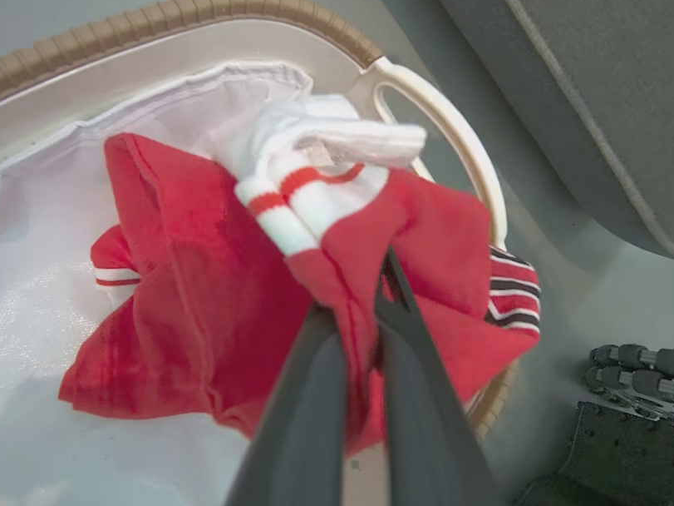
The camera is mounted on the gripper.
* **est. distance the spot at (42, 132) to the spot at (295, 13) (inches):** 4.6
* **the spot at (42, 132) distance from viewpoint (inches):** 6.3
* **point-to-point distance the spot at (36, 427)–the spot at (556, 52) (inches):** 15.3
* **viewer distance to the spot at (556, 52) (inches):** 10.8
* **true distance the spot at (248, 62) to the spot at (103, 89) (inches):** 2.5
